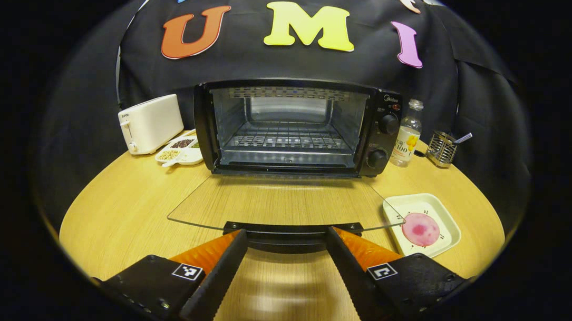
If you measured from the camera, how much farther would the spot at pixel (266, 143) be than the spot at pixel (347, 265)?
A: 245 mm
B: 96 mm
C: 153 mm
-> A
